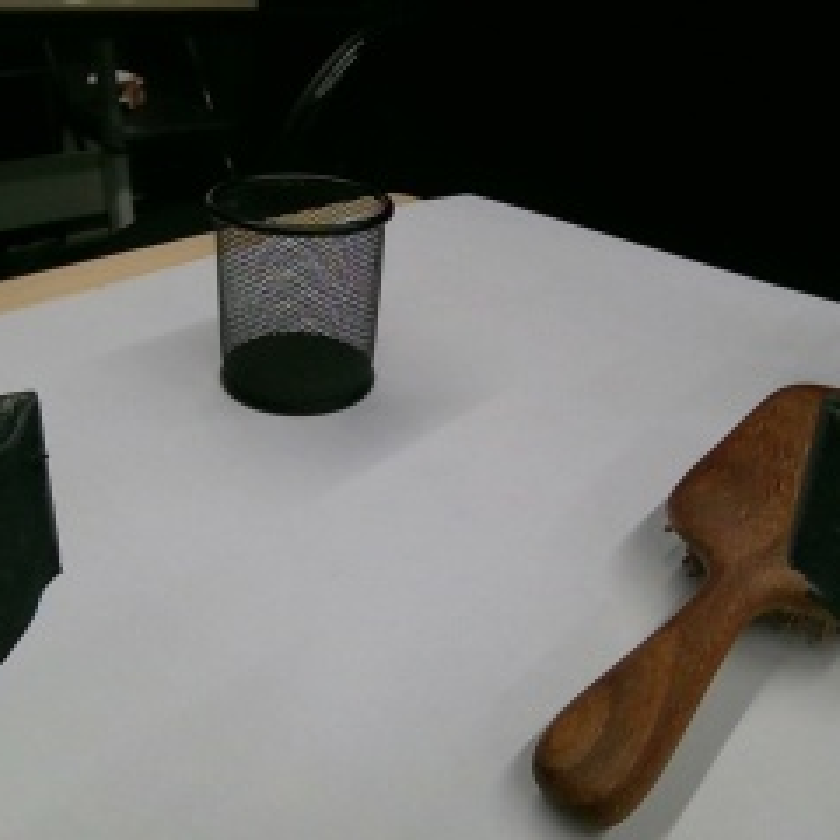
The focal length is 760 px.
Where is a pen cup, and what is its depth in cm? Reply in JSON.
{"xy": [309, 351], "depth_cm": 37.0}
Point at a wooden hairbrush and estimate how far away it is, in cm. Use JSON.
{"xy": [607, 743], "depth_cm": 21.0}
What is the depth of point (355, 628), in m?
0.27
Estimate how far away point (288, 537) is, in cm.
30.8
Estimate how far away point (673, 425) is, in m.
0.40
